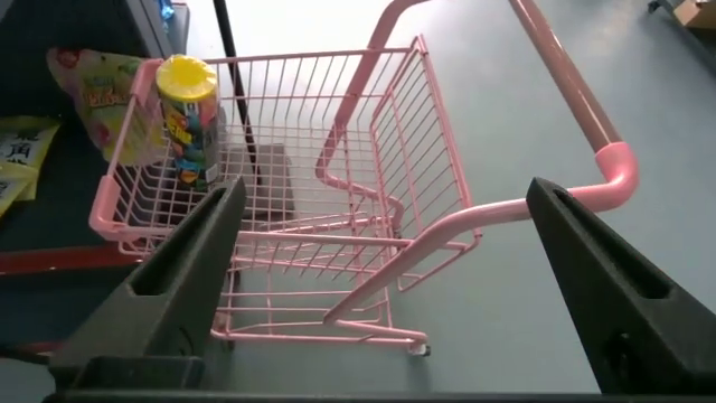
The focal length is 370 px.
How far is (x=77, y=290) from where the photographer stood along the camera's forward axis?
659 mm

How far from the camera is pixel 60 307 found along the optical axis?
645mm

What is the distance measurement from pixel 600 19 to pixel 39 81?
9.374ft

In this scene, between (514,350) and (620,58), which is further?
(620,58)

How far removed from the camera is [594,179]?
5.267ft

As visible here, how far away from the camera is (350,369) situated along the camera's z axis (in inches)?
43.00

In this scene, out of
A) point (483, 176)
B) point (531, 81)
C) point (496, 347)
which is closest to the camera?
point (496, 347)

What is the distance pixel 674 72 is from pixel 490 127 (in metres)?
1.36

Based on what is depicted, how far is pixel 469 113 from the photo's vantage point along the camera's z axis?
67.67 inches

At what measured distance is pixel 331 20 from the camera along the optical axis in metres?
1.94

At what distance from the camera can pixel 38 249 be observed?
622 millimetres

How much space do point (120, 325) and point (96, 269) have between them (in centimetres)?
75.7

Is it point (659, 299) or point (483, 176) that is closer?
point (659, 299)

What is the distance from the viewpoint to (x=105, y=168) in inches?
27.88

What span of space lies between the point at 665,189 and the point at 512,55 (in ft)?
3.24

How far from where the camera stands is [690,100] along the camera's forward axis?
79.97 inches

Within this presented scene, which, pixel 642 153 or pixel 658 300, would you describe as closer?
pixel 658 300

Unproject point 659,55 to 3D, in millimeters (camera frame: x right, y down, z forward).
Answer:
(1797, -887, 2189)

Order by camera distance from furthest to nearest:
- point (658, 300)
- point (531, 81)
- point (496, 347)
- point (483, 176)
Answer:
point (531, 81)
point (483, 176)
point (496, 347)
point (658, 300)

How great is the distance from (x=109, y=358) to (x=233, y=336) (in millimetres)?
997

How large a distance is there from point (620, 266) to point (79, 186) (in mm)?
838

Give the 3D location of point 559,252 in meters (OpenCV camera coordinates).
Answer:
(0.055, 0.013, 0.101)

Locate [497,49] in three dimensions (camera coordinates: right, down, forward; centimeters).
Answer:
(76.2, -84.3, 200.9)
